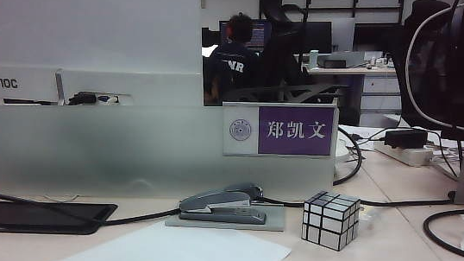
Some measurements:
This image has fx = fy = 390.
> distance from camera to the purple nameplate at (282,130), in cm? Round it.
approx. 64 centimetres
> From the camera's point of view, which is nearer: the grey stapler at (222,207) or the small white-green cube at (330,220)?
the small white-green cube
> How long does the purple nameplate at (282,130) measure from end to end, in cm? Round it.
approx. 19 centimetres
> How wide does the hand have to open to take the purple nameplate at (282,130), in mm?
approx. 85 millimetres
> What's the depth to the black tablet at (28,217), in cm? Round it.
approx. 62 centimetres
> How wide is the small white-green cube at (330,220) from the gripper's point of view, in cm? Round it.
approx. 8 centimetres
